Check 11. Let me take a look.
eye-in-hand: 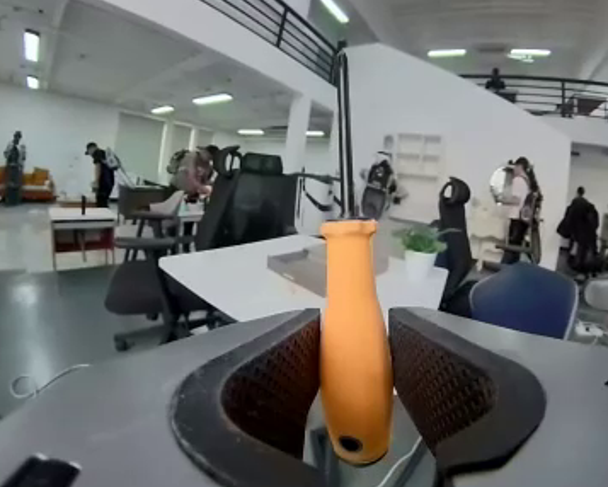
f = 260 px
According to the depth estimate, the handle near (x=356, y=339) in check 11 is 0.09 m from the camera.
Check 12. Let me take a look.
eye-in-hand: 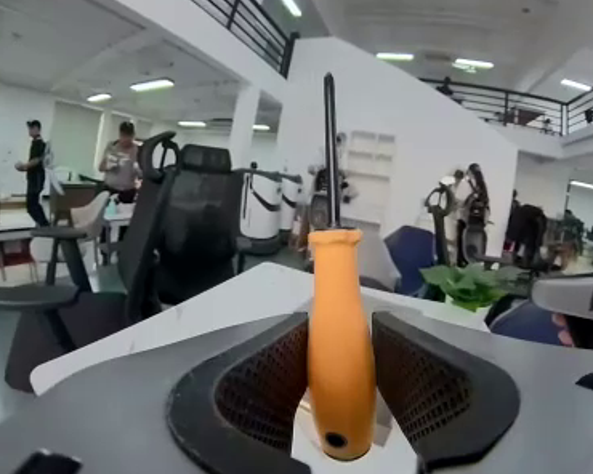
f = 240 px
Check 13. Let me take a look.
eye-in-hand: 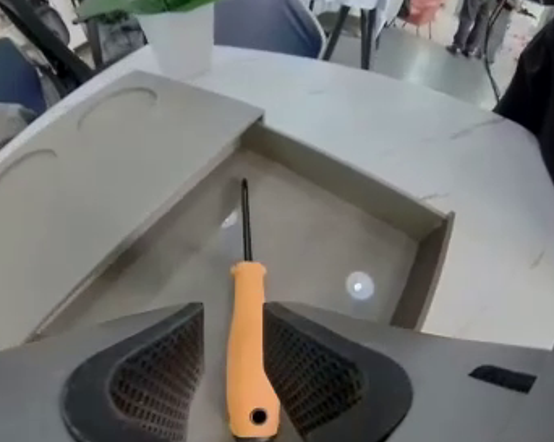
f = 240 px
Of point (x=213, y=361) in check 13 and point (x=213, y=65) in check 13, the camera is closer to point (x=213, y=361) in check 13.
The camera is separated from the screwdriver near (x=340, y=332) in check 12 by 0.09 m.
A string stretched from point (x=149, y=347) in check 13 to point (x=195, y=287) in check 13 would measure 0.09 m.
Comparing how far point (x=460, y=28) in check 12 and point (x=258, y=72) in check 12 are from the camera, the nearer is point (x=258, y=72) in check 12.
